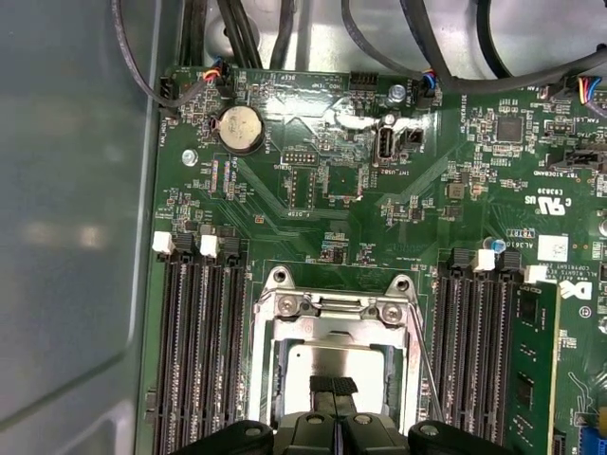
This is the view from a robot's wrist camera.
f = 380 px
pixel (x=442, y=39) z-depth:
19 centimetres
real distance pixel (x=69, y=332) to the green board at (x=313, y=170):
12 centimetres
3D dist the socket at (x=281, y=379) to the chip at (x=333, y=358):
3 centimetres
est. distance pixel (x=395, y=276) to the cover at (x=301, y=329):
5 centimetres
